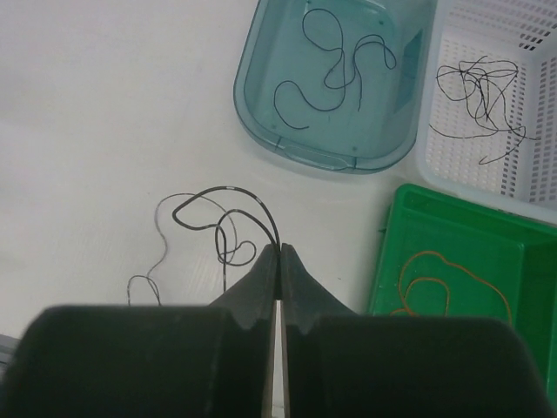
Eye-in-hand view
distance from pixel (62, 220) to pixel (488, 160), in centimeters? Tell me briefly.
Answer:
Pixel (488, 160) lies at a distance from pixel (62, 220) of about 65.1 centimeters.
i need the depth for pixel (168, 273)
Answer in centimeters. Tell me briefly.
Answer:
The camera sees pixel (168, 273) at a depth of 46.7 centimeters.
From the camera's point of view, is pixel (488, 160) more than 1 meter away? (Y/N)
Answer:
N
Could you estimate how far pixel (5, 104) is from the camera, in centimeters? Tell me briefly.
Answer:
The camera sees pixel (5, 104) at a depth of 49.2 centimeters.
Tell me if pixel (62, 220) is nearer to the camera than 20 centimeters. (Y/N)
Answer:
N
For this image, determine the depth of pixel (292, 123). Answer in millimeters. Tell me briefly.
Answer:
Seen from the camera, pixel (292, 123) lies at a depth of 523 millimeters.
